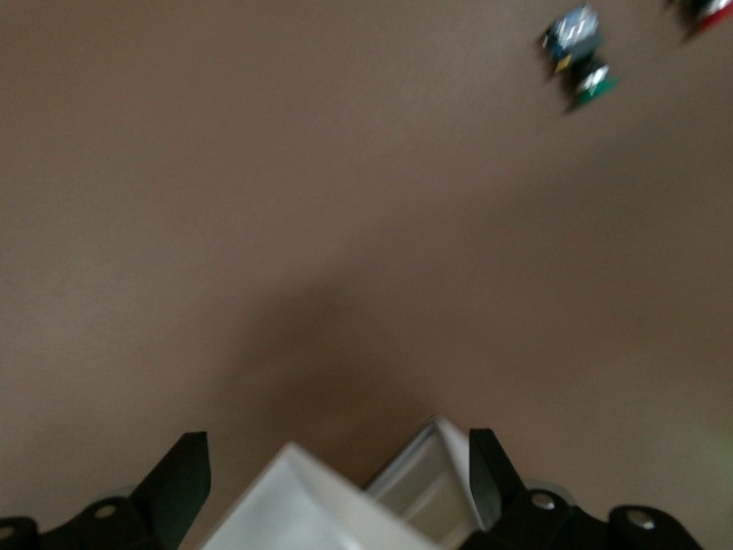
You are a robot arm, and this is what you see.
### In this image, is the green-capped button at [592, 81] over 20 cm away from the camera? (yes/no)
yes

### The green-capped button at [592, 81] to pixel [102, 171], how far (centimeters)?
Looks like 46.9 cm.

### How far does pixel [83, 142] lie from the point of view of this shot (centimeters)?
I'd say 41.5 cm.

